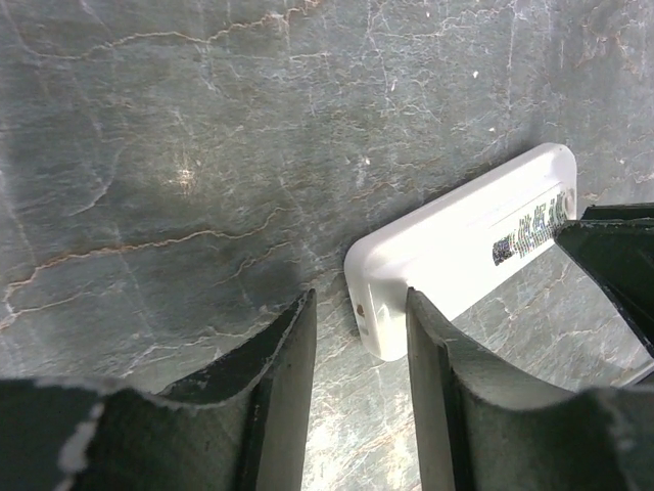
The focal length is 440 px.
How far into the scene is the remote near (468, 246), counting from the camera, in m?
Approx. 0.168 m
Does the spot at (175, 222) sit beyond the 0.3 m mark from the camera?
No
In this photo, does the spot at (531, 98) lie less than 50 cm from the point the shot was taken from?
Yes
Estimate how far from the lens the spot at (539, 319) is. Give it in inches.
Approx. 9.9 in
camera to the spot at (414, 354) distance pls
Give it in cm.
Approx. 12.1 cm
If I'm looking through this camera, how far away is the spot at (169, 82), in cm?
Approx. 11.3 cm
